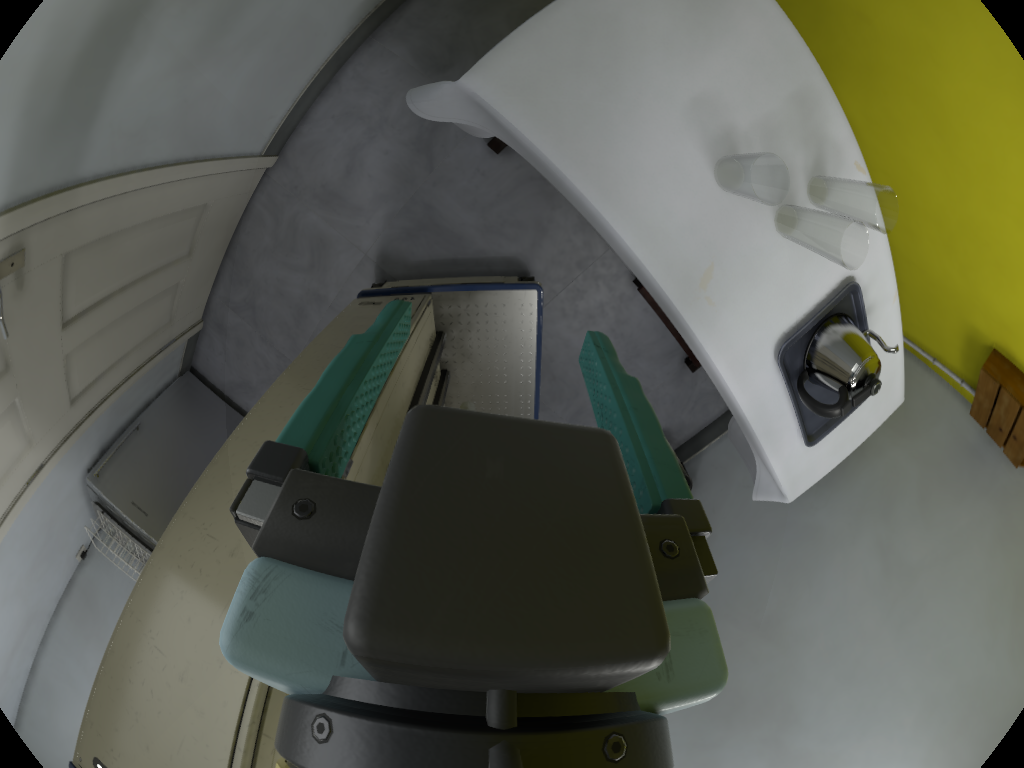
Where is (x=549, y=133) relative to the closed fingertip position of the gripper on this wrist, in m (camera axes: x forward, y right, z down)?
(0.192, 0.051, -0.270)

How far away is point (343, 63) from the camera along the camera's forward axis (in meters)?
0.768

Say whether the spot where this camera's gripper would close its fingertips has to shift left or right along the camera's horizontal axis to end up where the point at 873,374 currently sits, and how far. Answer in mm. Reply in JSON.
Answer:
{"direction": "right", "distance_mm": 619}

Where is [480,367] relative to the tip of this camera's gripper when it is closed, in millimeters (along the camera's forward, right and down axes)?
(1056, -99, -31)

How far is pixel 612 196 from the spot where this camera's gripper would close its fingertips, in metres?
0.339

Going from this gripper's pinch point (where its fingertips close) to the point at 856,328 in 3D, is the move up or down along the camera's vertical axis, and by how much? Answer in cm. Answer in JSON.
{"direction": "up", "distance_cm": 7.5}

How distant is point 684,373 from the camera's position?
1.433 meters

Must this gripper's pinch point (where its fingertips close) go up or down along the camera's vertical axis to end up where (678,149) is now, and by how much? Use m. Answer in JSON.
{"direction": "up", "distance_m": 0.272}

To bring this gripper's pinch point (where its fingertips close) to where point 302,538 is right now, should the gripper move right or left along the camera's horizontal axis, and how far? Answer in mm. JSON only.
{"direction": "left", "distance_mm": 28}

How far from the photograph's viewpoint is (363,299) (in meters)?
1.025

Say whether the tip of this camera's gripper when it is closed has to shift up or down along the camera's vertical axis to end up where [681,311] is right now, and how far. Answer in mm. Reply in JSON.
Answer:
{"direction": "up", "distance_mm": 81}

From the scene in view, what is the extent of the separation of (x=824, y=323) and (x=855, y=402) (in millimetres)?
152

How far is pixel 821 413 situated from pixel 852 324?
0.590 feet

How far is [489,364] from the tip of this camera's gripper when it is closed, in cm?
105.3

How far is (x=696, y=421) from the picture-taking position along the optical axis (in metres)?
1.577

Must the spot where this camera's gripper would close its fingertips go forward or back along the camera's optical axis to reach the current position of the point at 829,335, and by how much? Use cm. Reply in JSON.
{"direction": "forward", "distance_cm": 29.8}

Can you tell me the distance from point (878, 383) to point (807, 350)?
153 millimetres

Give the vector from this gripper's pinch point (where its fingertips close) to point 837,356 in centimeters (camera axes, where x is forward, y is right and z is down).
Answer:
(28.1, 56.2, -2.2)

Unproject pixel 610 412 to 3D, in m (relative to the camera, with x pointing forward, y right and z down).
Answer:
(0.122, 0.034, 0.010)

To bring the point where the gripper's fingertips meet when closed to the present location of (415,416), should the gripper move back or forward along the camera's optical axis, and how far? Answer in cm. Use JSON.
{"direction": "back", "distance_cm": 11.9}
